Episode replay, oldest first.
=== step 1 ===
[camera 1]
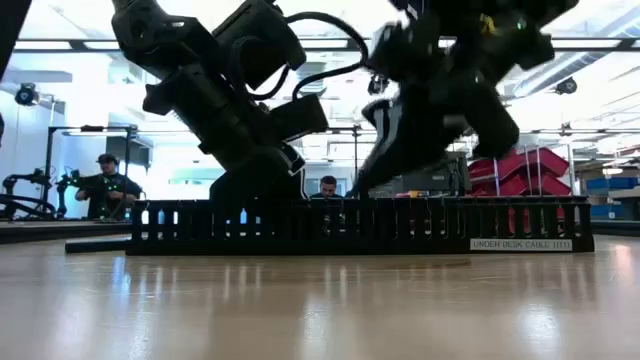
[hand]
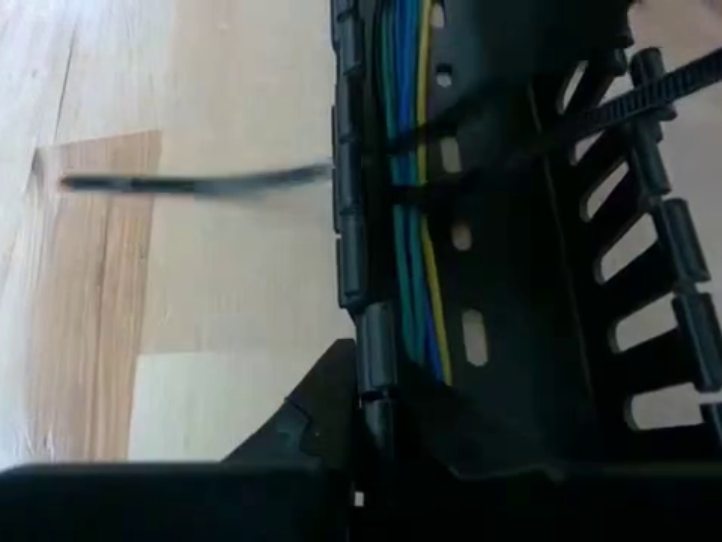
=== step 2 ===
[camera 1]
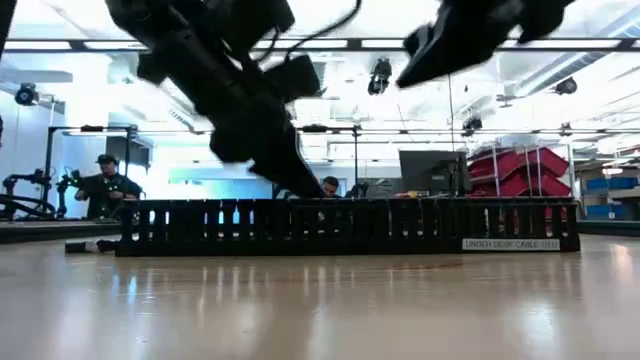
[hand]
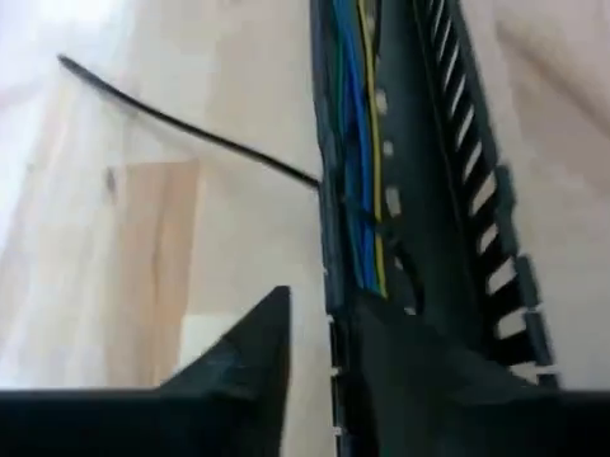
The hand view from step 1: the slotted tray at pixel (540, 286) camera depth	11.4 centimeters
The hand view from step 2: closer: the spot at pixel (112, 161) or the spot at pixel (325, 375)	the spot at pixel (325, 375)
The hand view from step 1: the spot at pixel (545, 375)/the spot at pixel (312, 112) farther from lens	the spot at pixel (312, 112)
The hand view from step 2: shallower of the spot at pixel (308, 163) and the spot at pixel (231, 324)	the spot at pixel (231, 324)
